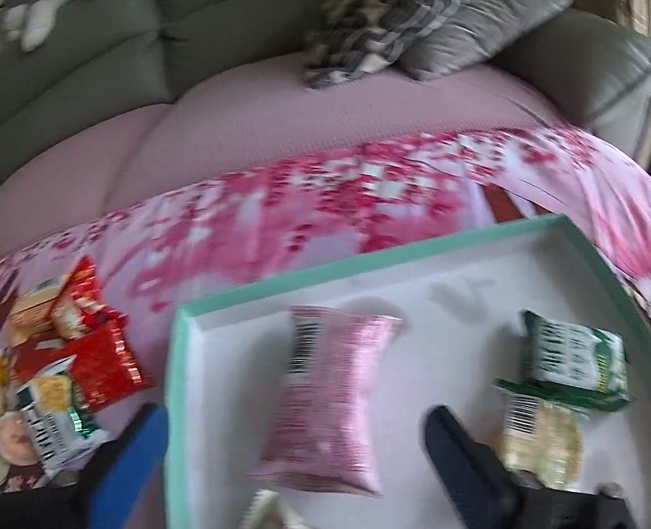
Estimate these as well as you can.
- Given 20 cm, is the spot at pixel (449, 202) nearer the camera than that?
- nope
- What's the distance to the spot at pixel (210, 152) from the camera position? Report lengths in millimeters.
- about 421 mm
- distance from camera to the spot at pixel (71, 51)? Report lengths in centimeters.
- about 68.6 cm
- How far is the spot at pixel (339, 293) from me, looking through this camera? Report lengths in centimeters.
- about 22.4 cm
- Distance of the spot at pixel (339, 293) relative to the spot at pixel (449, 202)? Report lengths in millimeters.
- about 135 mm
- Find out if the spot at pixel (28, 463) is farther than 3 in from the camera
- yep
